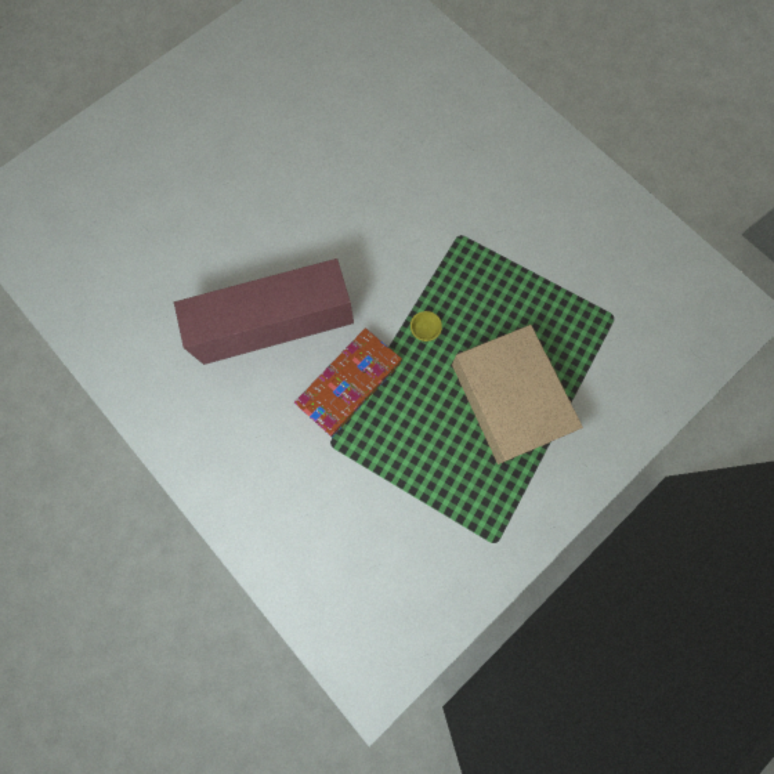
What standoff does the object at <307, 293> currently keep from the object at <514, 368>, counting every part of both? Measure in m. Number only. 0.179
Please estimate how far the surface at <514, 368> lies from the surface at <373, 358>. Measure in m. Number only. 0.222
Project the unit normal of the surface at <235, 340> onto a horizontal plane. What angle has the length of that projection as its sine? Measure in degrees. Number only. 89
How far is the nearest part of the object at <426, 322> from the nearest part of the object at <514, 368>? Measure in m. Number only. 0.049
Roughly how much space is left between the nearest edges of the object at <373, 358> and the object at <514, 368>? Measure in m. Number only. 0.084
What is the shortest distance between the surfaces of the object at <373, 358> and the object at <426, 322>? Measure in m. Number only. 0.044
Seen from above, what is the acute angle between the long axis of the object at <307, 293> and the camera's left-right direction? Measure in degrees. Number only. 16
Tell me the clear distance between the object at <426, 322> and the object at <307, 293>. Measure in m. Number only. 0.094
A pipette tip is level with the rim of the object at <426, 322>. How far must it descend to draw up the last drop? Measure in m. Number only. 0.015
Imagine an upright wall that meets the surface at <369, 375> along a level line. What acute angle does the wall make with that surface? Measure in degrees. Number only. 90
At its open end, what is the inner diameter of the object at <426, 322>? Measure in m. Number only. 0.047
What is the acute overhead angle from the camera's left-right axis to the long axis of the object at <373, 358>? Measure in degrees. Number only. 48
